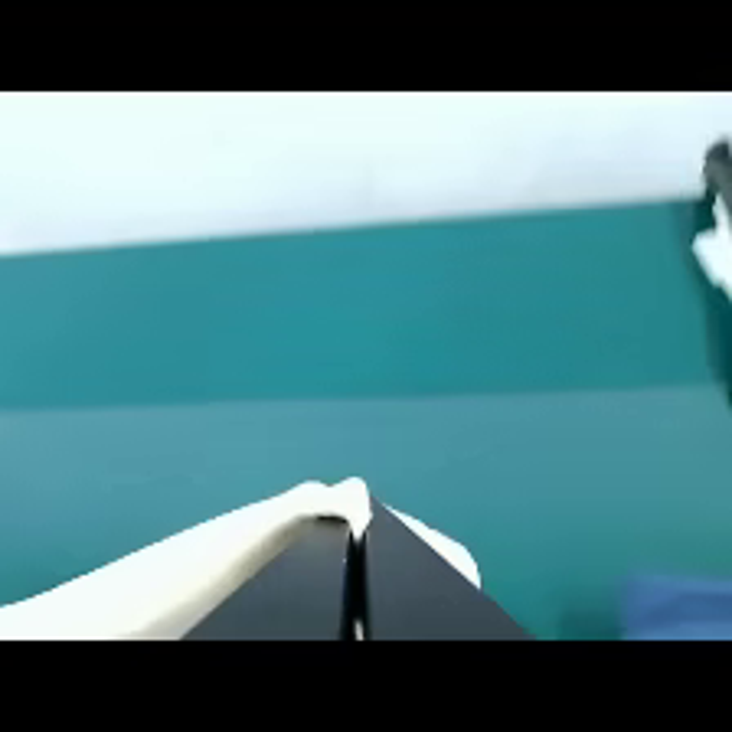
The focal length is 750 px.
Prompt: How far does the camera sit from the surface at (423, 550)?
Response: 13.3 centimetres.

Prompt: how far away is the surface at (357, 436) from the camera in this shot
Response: 84.0 centimetres.

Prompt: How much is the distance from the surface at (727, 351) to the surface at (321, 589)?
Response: 80.9 centimetres.

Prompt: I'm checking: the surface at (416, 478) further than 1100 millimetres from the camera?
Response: Nope.

